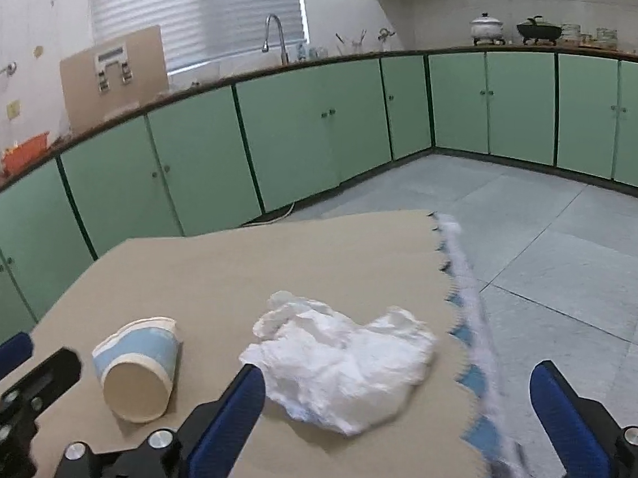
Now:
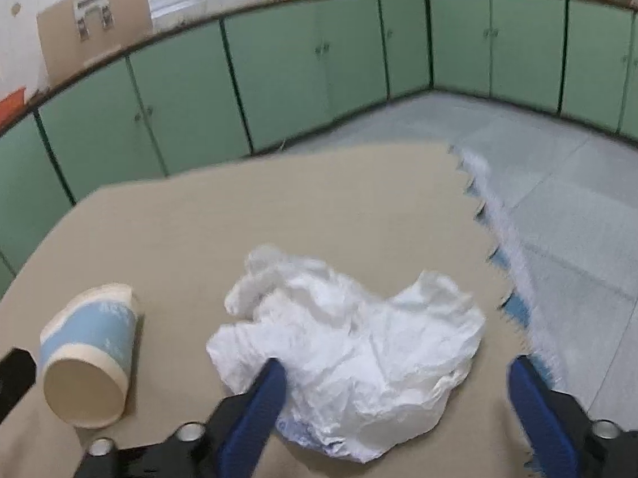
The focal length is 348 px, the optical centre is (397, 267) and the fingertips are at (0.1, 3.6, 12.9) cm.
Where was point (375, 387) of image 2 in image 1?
[355, 379]
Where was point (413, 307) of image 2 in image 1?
[383, 330]
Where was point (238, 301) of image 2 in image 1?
[262, 328]
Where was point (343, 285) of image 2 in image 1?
[337, 317]
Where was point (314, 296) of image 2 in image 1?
[317, 324]
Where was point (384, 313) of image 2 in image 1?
[363, 334]
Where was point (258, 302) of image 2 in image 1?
[277, 328]
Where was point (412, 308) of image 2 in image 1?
[382, 331]
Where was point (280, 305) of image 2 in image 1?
[293, 330]
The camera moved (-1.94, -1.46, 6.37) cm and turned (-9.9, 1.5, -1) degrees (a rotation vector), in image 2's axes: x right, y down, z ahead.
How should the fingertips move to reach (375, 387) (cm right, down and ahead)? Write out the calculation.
In image 1: (355, 379)
Lens distortion: small
With the camera's turn undone = (355, 379) rotated by (9.9, -1.5, 1) degrees = (346, 315)
Parallax in y = 315 - 387 = -72 px
Pixels from centre = 315 - 267 = 48 px
Depth = (focal length · move down - pixels from centre · move ahead) / parallax = (348 · (-1.46) - 48 · 6.37) / (-72) = (-508.08 - 305.76) / (-72) = -813.84 / (-72) = 11.3 cm
Right of the camera ≈ -0.8 cm
Down from the camera ≈ 4.1 cm
From the fingertips = (right, down, depth) - fingertips = (-0.8, 4.1, 11.3) - (0.1, 3.6, 12.9) = (-0.9, 0.5, -1.6) cm
Between the fingers? yes
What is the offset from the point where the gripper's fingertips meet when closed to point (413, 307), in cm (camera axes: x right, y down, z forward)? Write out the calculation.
In image 1: (383, 330)
Lens distortion: small
With the camera's turn undone = (383, 330) rotated by (9.9, -1.5, 1) degrees = (374, 269)
Parallax in x = 374 - 413 = -39 px
Pixels from centre = 374 - 397 = -23 px
Depth = (focal length · move right - pixels from centre · move ahead) / parallax = (348 · (-1.94) - (-23) · 6.37) / (-39) = (-675.12 - (-146.51)) / (-39) = -528.61 / (-39) = 13.6 cm
Right of the camera = (x - centre x) · depth / focal length = (413 - 397) · 13.6 / 348 = 0.6 cm
Down from the camera = (y - centre y) · depth / focal length = (307 - 267) · 13.6 / 348 = 1.6 cm
From the fingertips = (right, down, depth) - fingertips = (0.6, 1.6, 13.6) - (0.1, 3.6, 12.9) = (0.5, -2.0, 0.7) cm
Between the fingers? no
